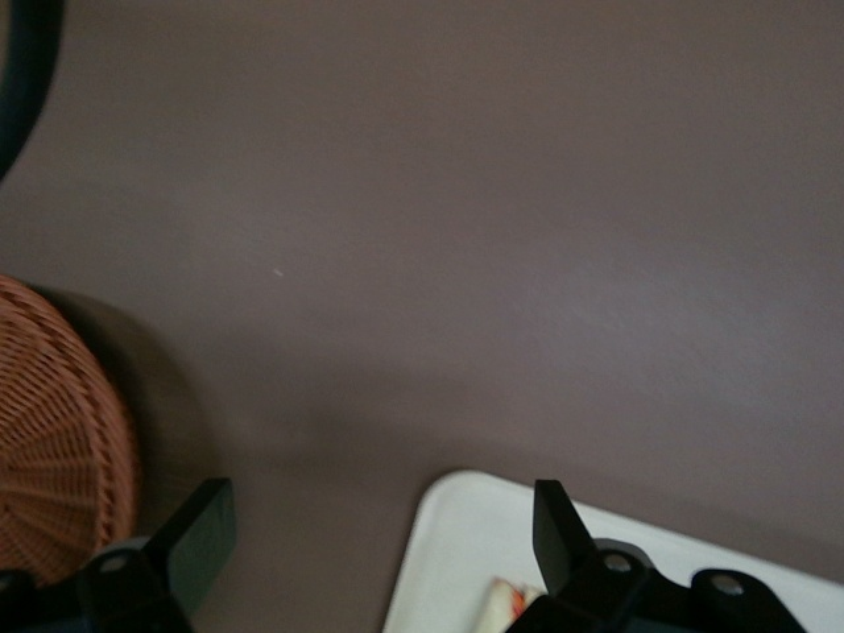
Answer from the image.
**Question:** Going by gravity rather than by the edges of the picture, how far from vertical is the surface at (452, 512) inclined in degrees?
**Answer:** 88 degrees.

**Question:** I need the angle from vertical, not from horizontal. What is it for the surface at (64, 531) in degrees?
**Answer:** 88 degrees.

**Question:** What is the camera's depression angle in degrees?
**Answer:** 84 degrees.

